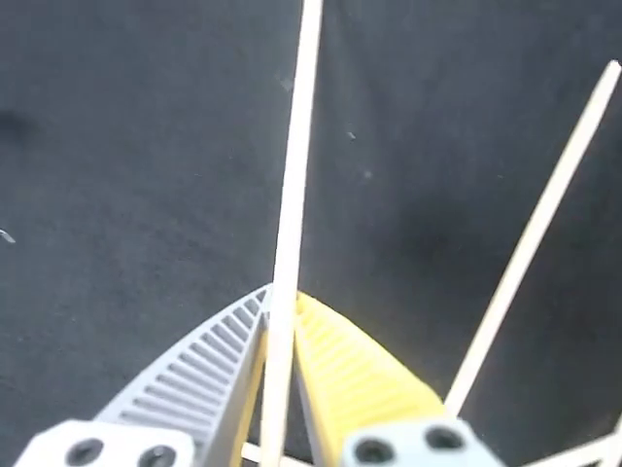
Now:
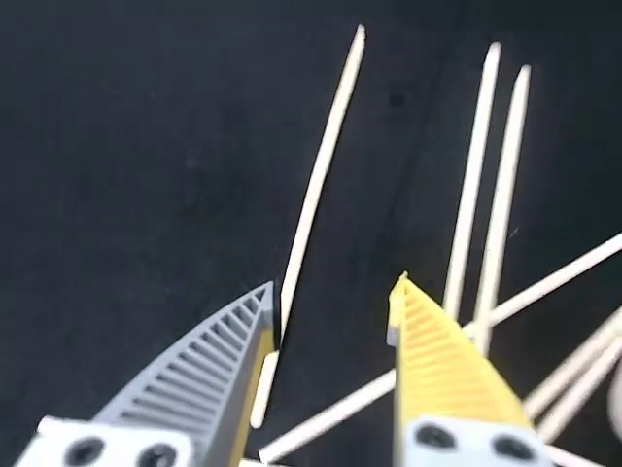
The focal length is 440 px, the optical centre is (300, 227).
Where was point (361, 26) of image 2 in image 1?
[613, 60]
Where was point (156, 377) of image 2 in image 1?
on the gripper
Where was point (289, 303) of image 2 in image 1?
[474, 370]
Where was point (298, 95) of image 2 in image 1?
[523, 137]
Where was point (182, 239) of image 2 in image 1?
[366, 285]
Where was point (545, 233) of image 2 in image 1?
out of view
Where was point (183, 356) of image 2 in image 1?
on the gripper
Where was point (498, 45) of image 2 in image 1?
out of view
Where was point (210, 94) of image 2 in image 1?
[417, 120]
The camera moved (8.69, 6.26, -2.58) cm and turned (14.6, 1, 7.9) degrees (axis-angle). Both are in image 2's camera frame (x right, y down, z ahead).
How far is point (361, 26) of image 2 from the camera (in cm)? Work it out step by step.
Match in image 1: (613, 60)
Lens distortion: small
With the camera's turn undone = (613, 60) rotated by (-14.6, -1, -7.9) degrees = (564, 143)
Disparity in x = 564 - 361 = 203 px
Pixels from centre = 564 - 300 = 264 px
Depth = (focal length · move right - pixels from centre · move ahead) / disparity = (440 · 8.69 - 264 · (-2.58)) / 203 = (3823.6 - (-681.12)) / 203 = 4504.72 / 203 = 22.2 cm
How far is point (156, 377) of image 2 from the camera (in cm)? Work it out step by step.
Match in image 1: it moves with the camera, so can't triangulate
Depth by eye ≈ 9.2 cm
